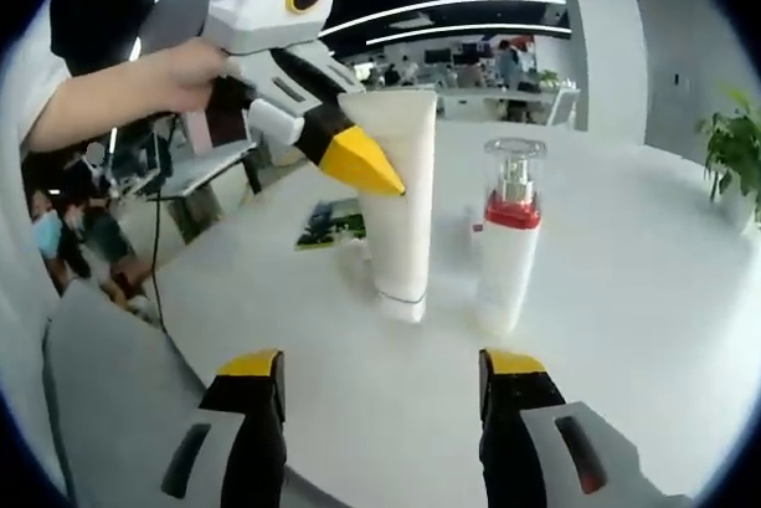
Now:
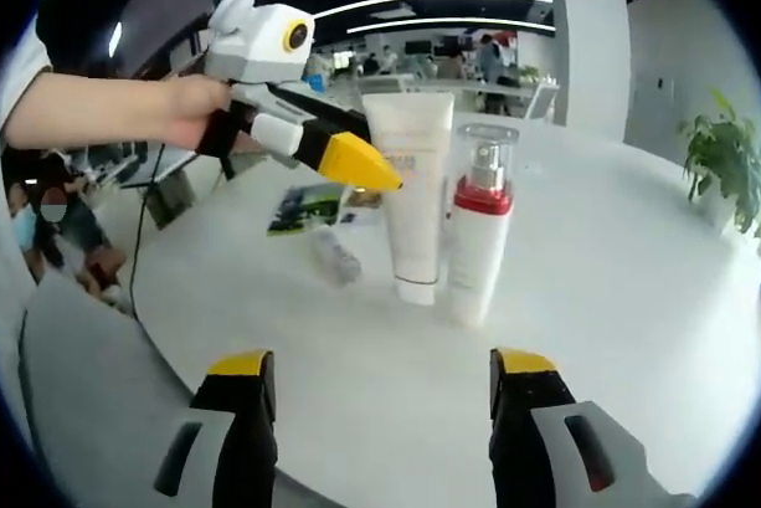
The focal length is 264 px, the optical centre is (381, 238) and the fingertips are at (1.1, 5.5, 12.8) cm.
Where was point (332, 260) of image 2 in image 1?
[362, 273]
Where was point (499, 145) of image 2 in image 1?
[528, 159]
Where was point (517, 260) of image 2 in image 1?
[545, 271]
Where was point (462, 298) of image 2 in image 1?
[492, 311]
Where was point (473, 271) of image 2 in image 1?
[504, 284]
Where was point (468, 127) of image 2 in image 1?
[497, 141]
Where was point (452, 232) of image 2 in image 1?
[482, 246]
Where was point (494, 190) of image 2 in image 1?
[524, 204]
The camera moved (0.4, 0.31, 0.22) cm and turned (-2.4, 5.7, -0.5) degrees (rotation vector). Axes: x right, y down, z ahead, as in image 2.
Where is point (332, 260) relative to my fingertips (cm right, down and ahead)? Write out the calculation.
In image 1: (362, 273)
Lens distortion: small
Corrected for the turn = (362, 273) rotated by (2.4, -5.7, 0.5) degrees = (335, 262)
Shift in x = 335 - 332 = 3 px, too small to triangulate
Depth: about 28.3 cm
Right of the camera: about -5.4 cm
Down from the camera: about 2.4 cm
From the fingertips = (right, down, depth) - fingertips = (-5.4, 2.4, 28.3) - (1.1, 5.5, 12.8) = (-6.5, -3.1, 15.5) cm
Between the fingers? no
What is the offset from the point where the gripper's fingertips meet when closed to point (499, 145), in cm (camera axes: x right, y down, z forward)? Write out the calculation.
In image 1: (528, 159)
Lens distortion: too large to triangulate
Depth: about 13.4 cm
Right of the camera: about 6.8 cm
Down from the camera: about -5.3 cm
From the fingertips = (right, down, depth) - fingertips = (6.8, -5.3, 13.4) - (1.1, 5.5, 12.8) = (5.7, -10.8, 0.6) cm
Between the fingers? no
